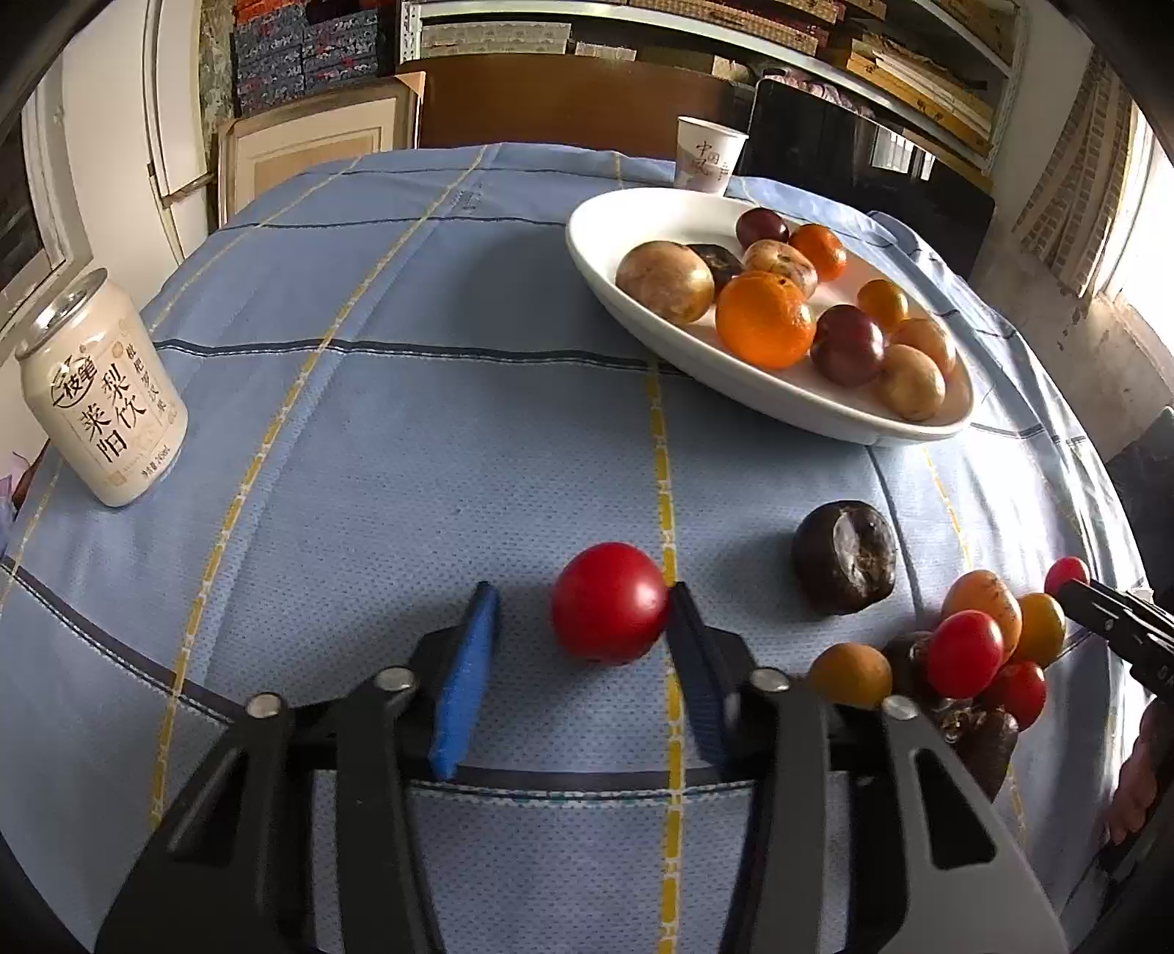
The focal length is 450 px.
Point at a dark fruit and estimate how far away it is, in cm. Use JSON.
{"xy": [845, 548], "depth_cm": 12.8}
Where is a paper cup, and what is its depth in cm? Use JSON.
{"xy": [706, 150], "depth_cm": 33.6}
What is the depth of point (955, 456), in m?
0.199
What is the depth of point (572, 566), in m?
0.113
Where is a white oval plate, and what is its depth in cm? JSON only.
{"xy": [609, 223], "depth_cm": 24.0}
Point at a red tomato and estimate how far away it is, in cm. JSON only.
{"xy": [609, 601], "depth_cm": 10.4}
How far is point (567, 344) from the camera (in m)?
0.202
